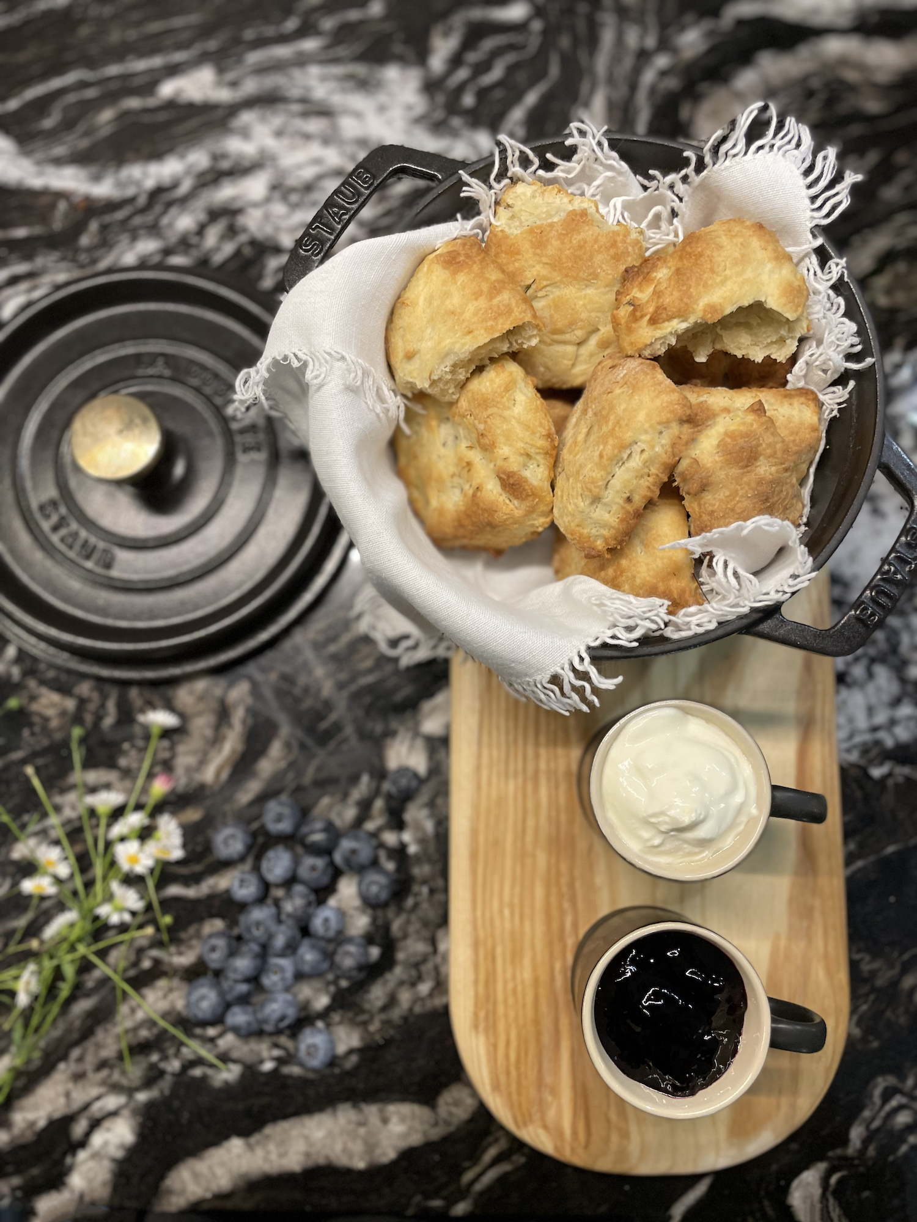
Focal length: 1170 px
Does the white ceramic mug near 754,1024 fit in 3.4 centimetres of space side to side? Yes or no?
no
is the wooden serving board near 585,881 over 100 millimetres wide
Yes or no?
yes
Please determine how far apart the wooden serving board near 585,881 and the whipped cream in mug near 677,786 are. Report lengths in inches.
3.4 inches
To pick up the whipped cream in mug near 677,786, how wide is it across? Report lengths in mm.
67 millimetres
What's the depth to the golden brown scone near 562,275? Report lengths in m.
0.464 metres
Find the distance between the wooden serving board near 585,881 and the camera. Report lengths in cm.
55.7 centimetres
